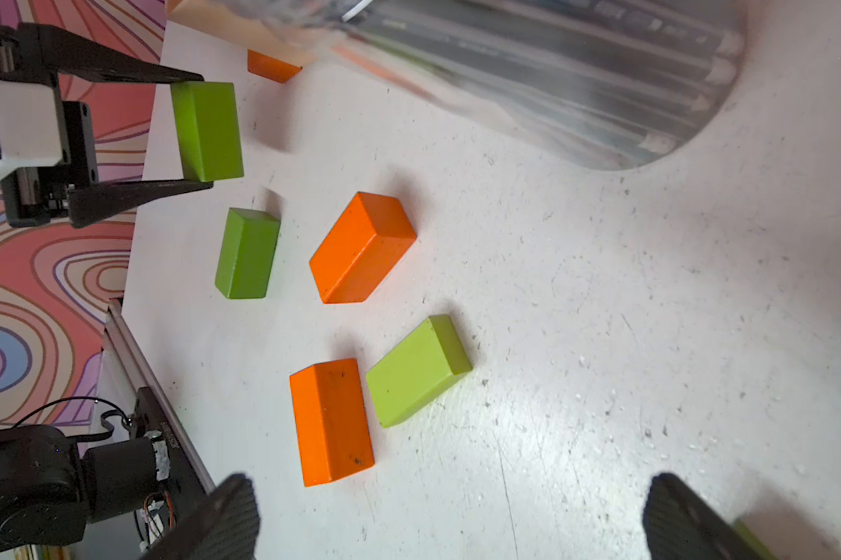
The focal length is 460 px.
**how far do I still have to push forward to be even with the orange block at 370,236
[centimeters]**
15.1

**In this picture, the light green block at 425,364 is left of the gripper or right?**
left

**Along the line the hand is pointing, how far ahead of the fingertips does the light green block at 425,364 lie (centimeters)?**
11.4

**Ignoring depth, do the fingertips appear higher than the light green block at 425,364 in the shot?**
no

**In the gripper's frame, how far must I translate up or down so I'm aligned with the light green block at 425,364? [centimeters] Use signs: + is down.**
6.6

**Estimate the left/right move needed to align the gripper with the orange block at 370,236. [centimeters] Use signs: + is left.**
4.6

